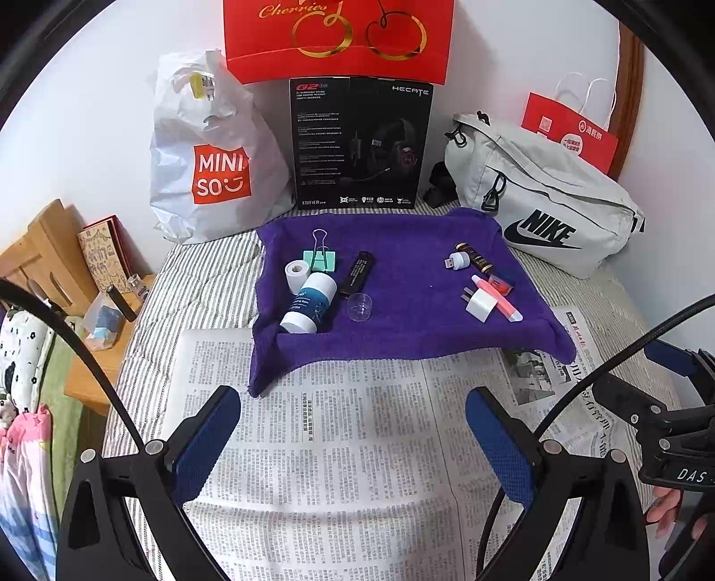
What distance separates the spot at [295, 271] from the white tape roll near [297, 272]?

0.013 m

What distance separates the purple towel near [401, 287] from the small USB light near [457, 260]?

0.089 m

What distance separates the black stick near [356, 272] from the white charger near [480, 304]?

0.152 m

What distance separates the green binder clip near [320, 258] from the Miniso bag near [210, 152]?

0.213 m

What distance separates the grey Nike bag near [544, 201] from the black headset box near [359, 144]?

0.303 m

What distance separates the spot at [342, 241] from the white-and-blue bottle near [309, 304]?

0.151 m

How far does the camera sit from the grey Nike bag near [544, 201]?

0.325 m

